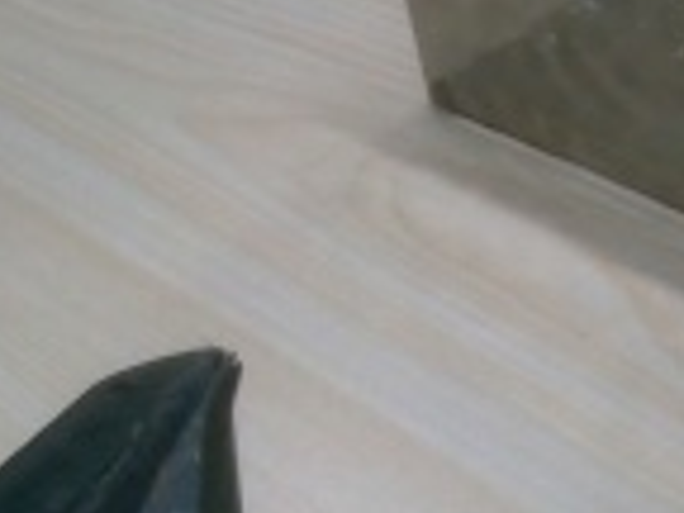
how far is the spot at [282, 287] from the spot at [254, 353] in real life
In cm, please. approx 2.4 cm
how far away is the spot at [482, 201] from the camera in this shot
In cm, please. Estimated at 28.8 cm.
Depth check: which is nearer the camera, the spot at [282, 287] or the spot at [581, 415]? the spot at [581, 415]
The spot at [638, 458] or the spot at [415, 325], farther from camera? The spot at [415, 325], it's more distant.
